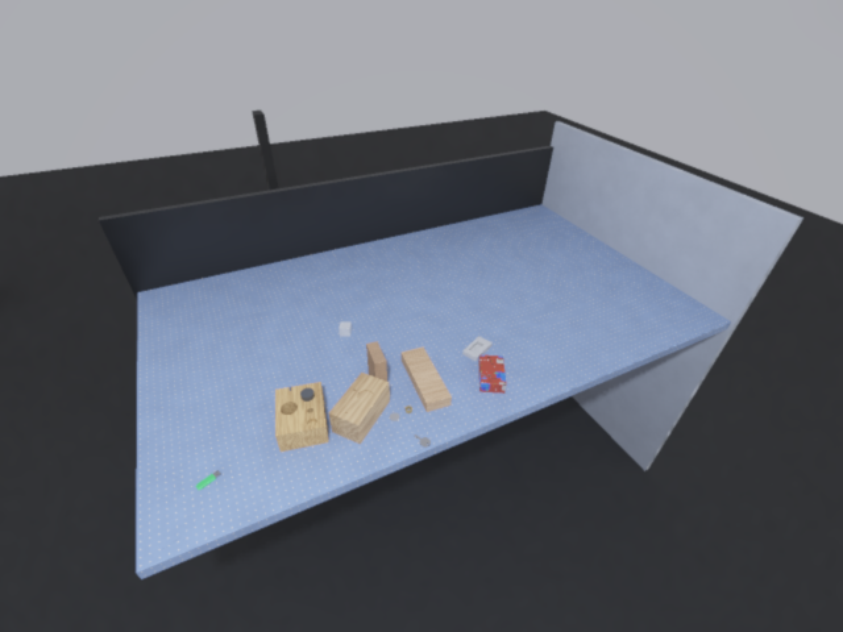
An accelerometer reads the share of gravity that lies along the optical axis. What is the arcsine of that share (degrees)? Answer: 39
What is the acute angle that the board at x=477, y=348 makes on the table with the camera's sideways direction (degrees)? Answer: 50
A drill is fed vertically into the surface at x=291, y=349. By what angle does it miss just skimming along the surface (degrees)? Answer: 90
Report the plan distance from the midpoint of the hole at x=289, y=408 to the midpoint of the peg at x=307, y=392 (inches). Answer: 1.9
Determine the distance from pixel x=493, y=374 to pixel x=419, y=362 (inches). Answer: 7.2
